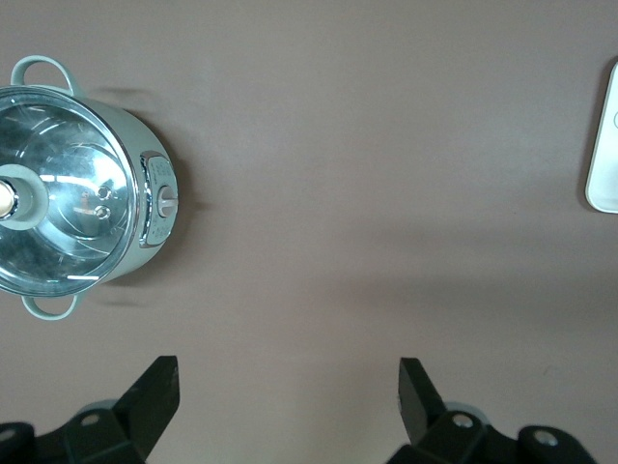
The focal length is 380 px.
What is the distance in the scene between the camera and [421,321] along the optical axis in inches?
22.75

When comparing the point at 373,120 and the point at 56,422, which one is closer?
the point at 373,120

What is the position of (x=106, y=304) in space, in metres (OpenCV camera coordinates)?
(-0.323, 0.107, 0.585)

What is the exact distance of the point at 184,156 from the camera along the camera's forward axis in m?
0.550

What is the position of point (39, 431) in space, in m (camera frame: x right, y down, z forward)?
(-0.453, 0.324, 0.617)

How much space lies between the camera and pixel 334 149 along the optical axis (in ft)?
1.784

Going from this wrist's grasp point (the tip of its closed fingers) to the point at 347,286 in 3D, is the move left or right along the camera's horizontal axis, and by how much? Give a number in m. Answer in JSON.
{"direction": "right", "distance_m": 0.064}

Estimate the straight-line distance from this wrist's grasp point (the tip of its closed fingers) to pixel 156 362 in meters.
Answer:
0.056

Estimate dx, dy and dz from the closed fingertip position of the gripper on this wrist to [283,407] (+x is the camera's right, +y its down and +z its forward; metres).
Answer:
(-0.036, 0.215, 0.440)

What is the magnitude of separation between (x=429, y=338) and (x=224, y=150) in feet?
1.388

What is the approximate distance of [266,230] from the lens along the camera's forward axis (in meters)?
0.563

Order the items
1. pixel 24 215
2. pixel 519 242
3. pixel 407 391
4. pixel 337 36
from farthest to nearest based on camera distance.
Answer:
pixel 519 242
pixel 337 36
pixel 24 215
pixel 407 391

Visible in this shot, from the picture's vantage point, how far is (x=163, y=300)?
0.583m

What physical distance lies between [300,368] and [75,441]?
1.718 ft

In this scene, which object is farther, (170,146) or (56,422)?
(56,422)

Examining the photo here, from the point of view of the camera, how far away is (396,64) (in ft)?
1.721

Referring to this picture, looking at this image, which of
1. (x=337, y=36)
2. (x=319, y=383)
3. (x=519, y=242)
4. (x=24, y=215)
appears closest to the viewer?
(x=24, y=215)

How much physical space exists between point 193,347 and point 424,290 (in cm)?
37.2

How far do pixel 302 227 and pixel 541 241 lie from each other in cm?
35.7

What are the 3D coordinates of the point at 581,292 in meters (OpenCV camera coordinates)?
(0.411, 0.086, 0.566)

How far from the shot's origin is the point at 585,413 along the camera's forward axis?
0.593 m

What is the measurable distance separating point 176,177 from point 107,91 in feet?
0.511

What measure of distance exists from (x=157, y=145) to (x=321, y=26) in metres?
0.279

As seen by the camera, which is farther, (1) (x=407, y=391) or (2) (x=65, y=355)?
(2) (x=65, y=355)

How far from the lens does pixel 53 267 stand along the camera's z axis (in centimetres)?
47.9

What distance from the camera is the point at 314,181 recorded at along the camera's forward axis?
1.808 feet

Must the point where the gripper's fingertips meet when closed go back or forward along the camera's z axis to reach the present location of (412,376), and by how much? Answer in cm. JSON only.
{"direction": "back", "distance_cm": 3.2}
